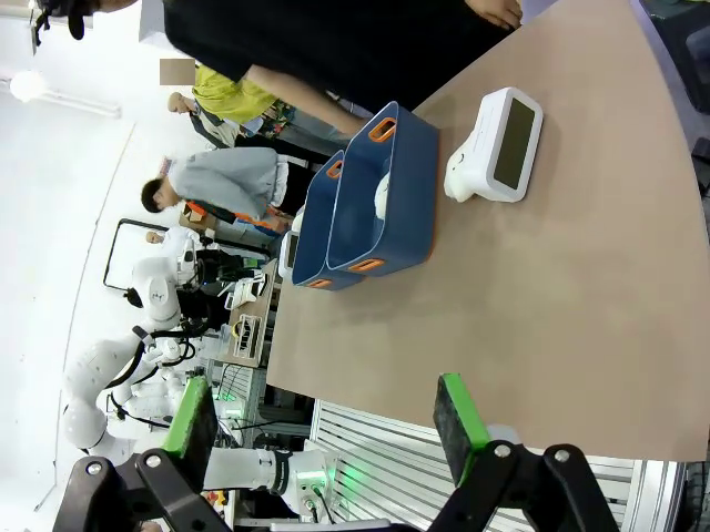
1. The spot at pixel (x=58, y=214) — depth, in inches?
161.0 inches.
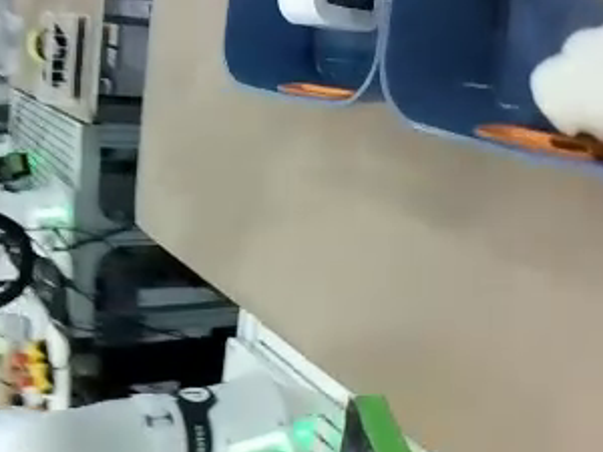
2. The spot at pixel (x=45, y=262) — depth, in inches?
78.2 inches.
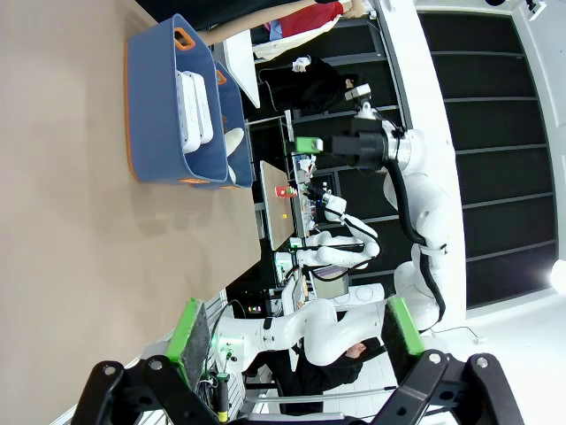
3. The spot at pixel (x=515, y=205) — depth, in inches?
153.1 inches.
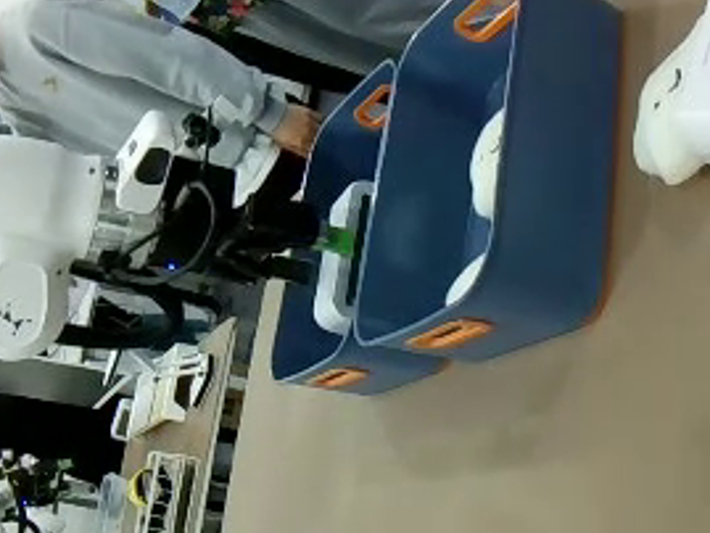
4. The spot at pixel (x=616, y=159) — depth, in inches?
25.0 inches.
